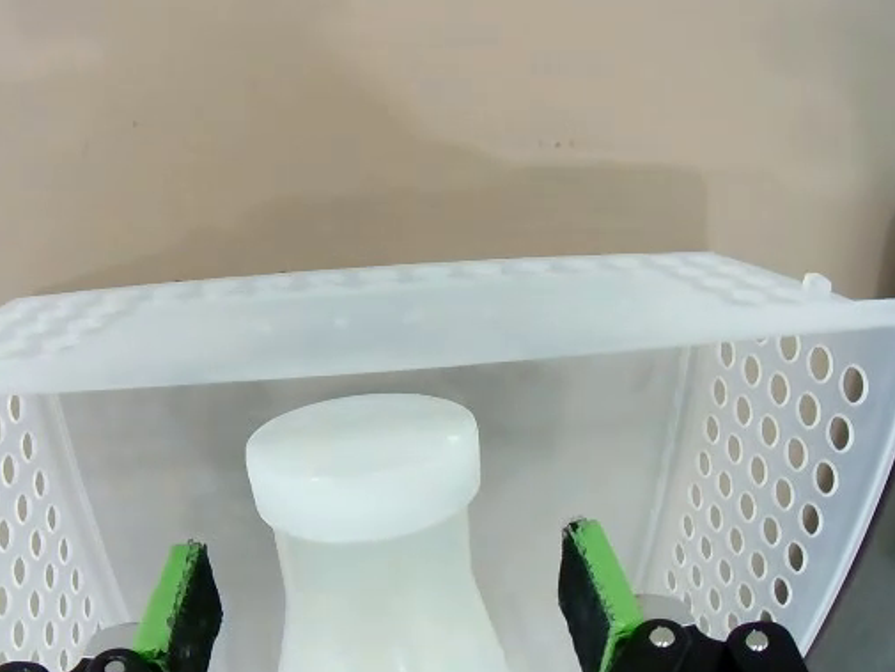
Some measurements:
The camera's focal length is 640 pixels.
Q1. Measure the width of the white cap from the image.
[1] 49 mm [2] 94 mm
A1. [1]

